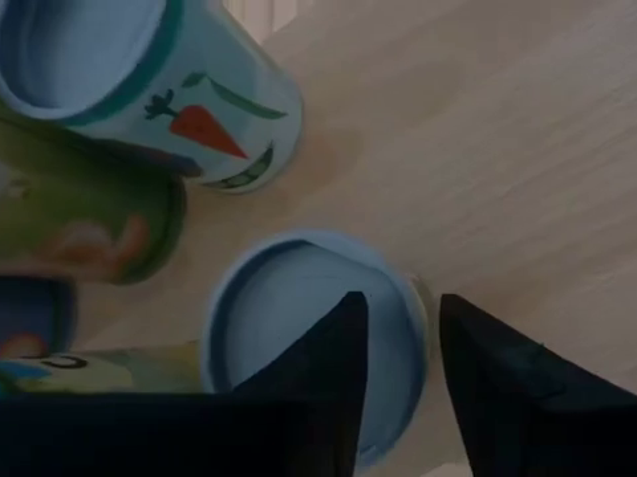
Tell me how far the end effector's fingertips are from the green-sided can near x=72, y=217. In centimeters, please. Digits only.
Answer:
12.4
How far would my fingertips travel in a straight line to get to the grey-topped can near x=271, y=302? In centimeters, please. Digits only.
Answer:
4.3
